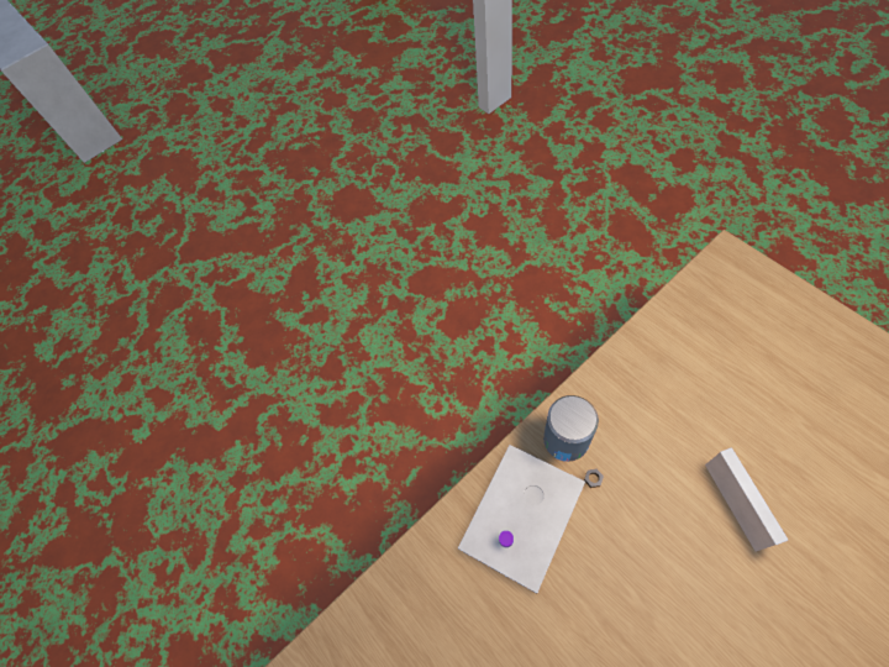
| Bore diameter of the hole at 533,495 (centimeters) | 3.1 cm |
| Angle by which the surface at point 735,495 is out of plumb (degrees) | 0 deg |
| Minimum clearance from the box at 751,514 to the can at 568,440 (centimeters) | 17.8 cm |
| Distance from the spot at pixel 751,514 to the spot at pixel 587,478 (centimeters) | 22.8 cm |
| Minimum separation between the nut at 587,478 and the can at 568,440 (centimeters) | 2.3 cm |
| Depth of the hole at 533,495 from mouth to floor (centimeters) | 0.6 cm |
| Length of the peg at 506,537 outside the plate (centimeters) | 2.2 cm |
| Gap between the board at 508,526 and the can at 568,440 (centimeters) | 1.5 cm |
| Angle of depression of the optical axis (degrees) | 62 deg |
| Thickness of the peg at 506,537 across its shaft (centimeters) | 2.2 cm |
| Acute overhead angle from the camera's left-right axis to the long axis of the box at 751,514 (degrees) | 71 deg |
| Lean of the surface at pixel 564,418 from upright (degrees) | 90 deg |
